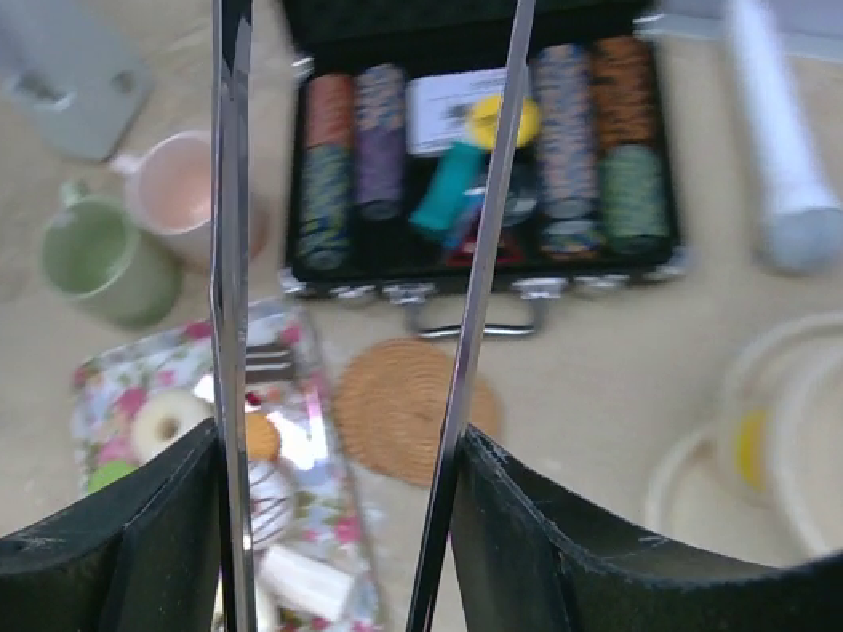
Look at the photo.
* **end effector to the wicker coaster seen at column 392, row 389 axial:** 21 centimeters
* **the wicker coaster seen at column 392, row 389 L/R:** Right
